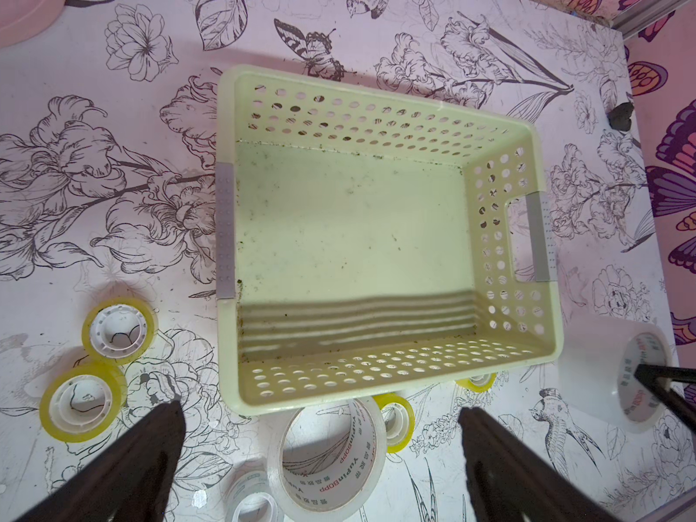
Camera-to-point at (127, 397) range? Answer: ~0.210 meters
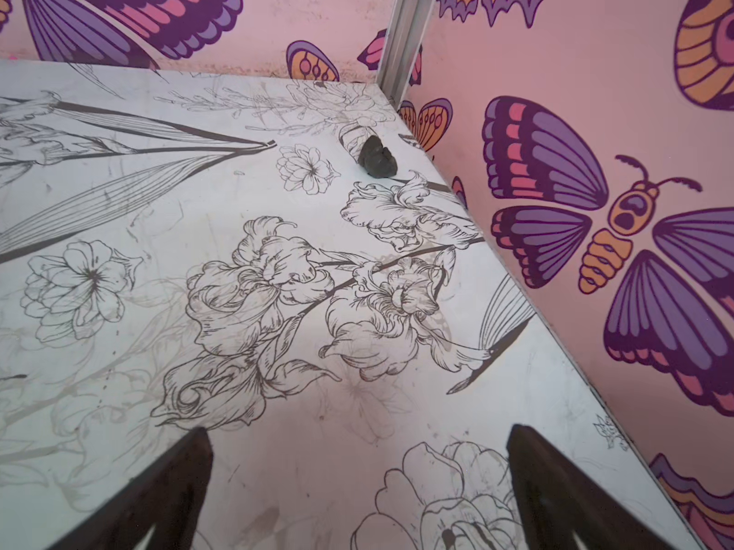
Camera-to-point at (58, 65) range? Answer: ~0.273 meters
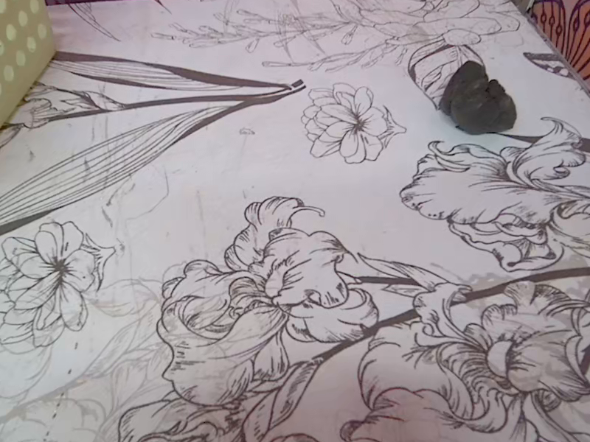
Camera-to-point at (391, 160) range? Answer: ~0.271 meters
